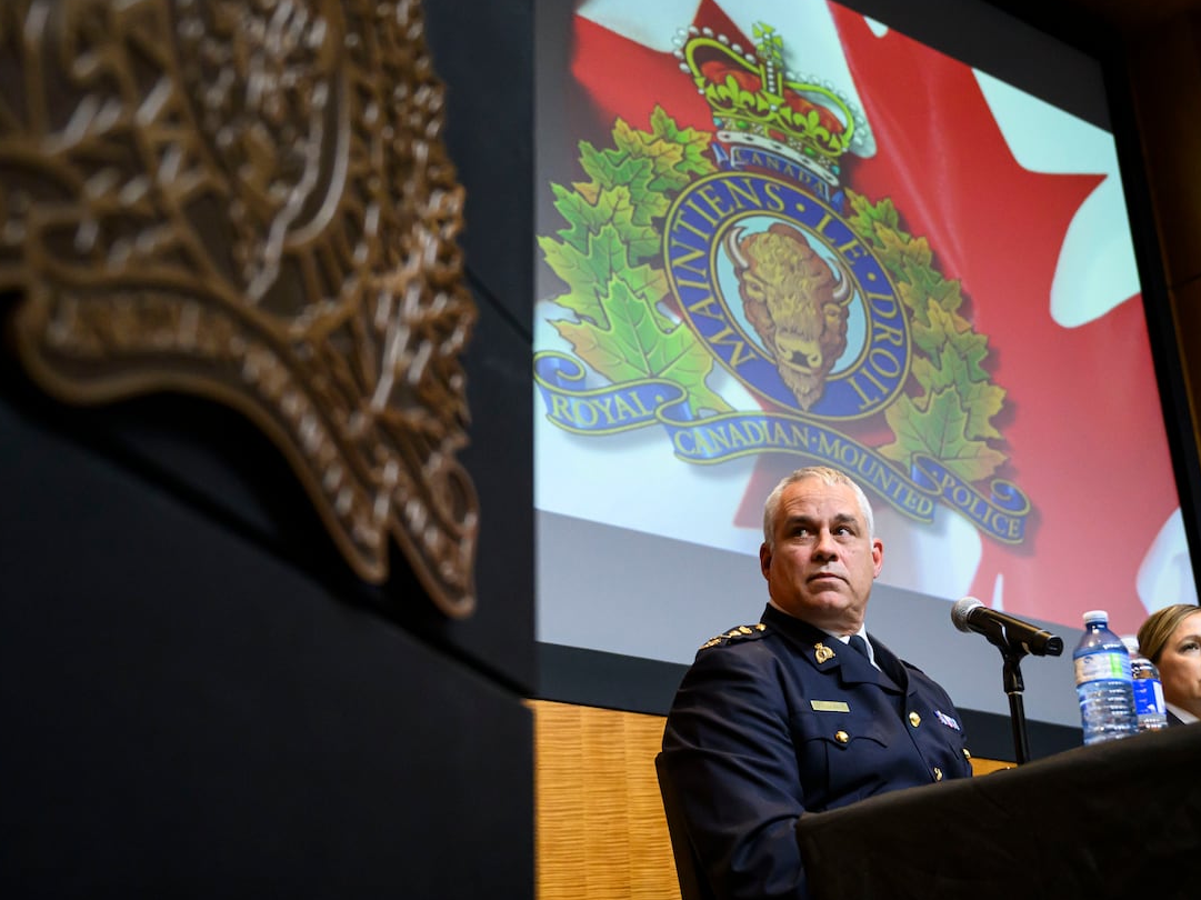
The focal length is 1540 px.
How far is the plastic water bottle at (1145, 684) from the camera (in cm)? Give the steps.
Opposite edges: (1133, 638), (1149, 730)
Physical size across the view ≈ 12.9 cm
Apparent size = √((1149 - 1133)² + (730 - 638)²) = 93 px
Distance = focal length · physical size / apparent size = 1540 · 12.9 / 93 = 213.6 cm
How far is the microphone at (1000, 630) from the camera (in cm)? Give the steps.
Opposite edges: (952, 606), (1061, 655)
Physical size across the view ≈ 15.3 cm
Apparent size = √((1061 - 952)² + (655 - 606)²) = 120 px
Distance = focal length · physical size / apparent size = 1540 · 15.3 / 120 = 196.3 cm
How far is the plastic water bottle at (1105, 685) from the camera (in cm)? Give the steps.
Opposite edges: (1095, 609), (1113, 740)
Physical size across the view ≈ 19.2 cm
Apparent size = √((1113 - 1095)² + (740 - 609)²) = 132 px
Distance = focal length · physical size / apparent size = 1540 · 19.2 / 132 = 224.0 cm
